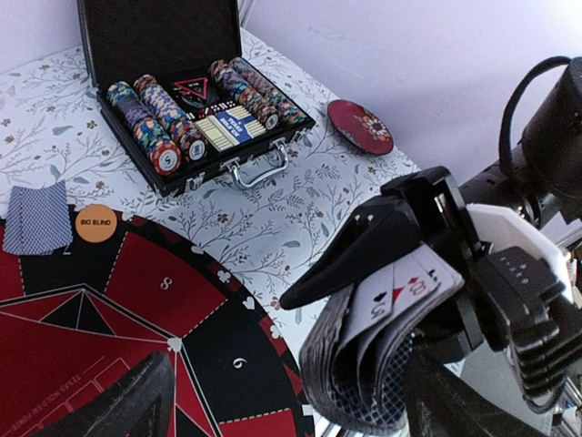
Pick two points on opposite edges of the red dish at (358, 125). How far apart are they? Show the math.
Real span ≈ 15.9 cm
Edge pixels: (330, 102), (390, 151)
Apparent span = √((390 - 330)² + (151 - 102)²) = 77 px
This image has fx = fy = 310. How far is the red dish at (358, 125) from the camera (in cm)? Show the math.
Distance = focal length · real span / apparent span = 310 · 15.9 / 77 = 64.0 cm
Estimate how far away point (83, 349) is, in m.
0.228
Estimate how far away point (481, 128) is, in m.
0.573
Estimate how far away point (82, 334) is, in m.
0.235
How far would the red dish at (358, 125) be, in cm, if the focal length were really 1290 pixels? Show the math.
Distance = focal length · real span / apparent span = 1290 · 15.9 / 77 = 266.4 cm
